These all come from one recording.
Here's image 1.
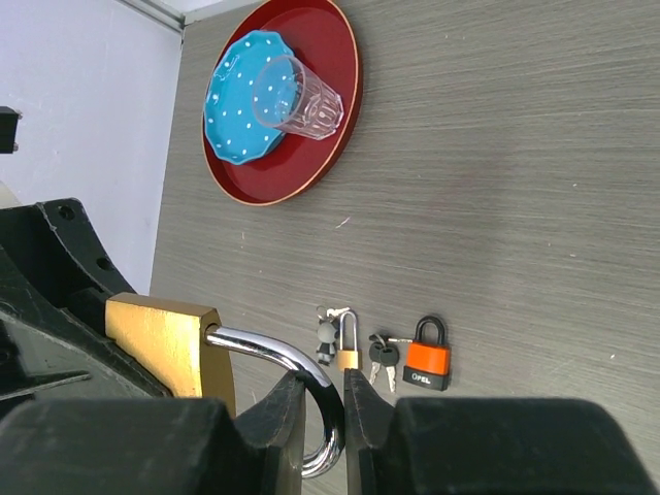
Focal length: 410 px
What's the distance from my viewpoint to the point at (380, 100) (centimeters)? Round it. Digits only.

46

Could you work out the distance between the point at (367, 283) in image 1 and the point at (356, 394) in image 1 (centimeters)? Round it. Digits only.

39

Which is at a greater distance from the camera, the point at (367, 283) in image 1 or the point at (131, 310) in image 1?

point at (367, 283) in image 1

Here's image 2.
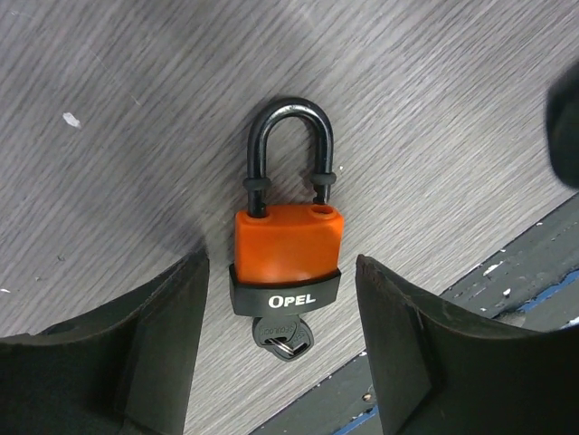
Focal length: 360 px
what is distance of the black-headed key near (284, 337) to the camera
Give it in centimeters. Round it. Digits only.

17

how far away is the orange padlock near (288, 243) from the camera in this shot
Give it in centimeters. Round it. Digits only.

14

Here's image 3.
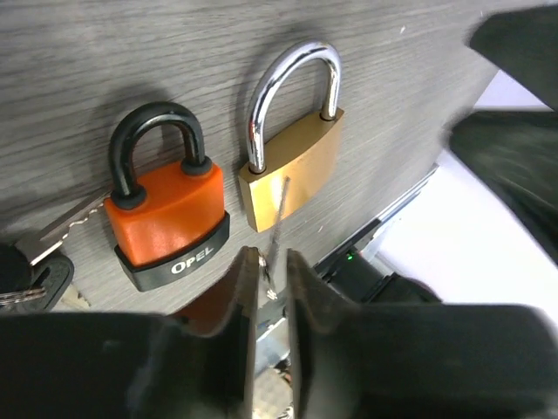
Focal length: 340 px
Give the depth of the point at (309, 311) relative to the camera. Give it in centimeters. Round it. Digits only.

8

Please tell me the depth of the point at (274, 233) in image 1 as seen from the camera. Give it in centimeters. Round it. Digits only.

58

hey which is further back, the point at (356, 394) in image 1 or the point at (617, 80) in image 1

point at (617, 80) in image 1

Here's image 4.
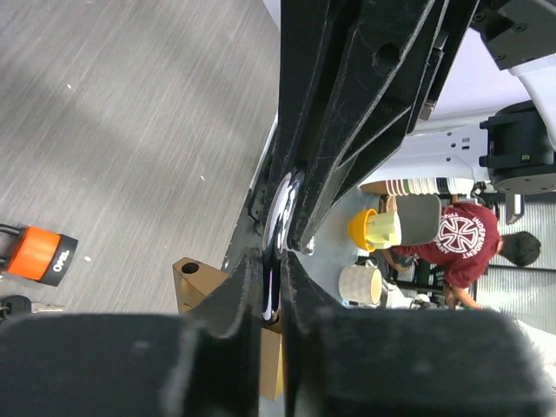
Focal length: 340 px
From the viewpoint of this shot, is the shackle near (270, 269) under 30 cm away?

Yes

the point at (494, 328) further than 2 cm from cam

Yes

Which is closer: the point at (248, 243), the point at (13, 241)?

point at (13, 241)

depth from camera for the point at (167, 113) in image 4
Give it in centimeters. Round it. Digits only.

43

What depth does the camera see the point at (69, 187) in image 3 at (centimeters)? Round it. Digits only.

10

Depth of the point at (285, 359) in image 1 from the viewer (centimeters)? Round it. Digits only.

13

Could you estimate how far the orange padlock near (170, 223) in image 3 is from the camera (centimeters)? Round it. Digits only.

12

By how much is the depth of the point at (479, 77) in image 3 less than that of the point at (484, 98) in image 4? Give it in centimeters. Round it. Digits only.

29

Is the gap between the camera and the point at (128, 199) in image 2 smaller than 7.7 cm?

No

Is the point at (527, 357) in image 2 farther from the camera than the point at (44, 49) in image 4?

No

